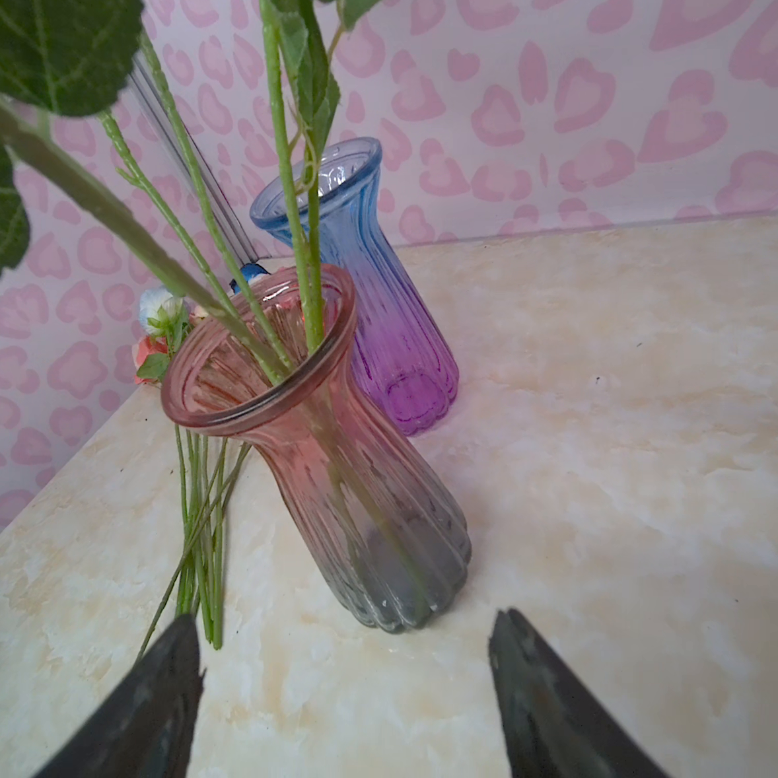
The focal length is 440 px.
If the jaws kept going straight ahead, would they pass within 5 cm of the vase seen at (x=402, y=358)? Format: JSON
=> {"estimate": false}
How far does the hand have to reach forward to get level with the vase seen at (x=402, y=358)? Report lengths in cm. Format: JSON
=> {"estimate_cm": 28.5}
